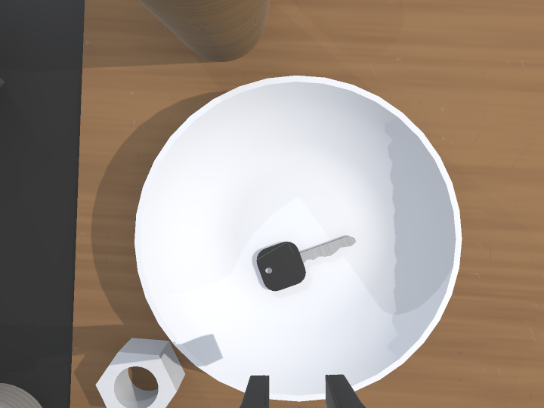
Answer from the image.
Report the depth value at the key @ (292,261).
I'd estimate 22.1 centimetres.
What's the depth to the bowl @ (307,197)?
22.2 centimetres or so.
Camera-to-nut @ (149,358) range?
About 21.0 centimetres.
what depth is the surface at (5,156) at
That's 23.0 centimetres.
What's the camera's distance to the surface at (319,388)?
Estimated at 19.7 centimetres.
